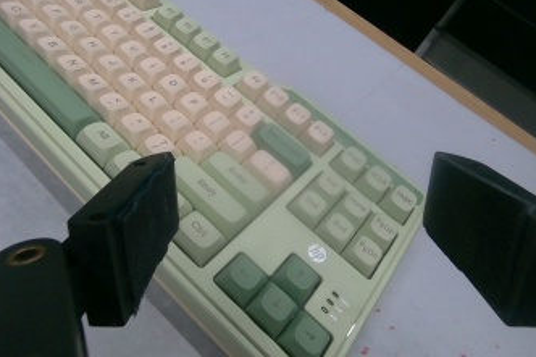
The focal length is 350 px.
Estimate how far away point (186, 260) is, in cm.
16.0
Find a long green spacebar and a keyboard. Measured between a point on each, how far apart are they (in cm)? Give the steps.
Long green spacebar: pixel (12, 54), depth: about 19.2 cm
Keyboard: pixel (117, 83), depth: about 20.5 cm
Difference across the image: about 5.4 cm
Depth difference = 20.5 - 19.2 = 1.3 cm
Total distance = sqrt(difference across the image^2 + depth difference^2) = sqrt(5.4^2 + 1.3^2) = 5.6 cm
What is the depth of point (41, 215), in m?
0.171
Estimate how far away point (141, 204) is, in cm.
7.5
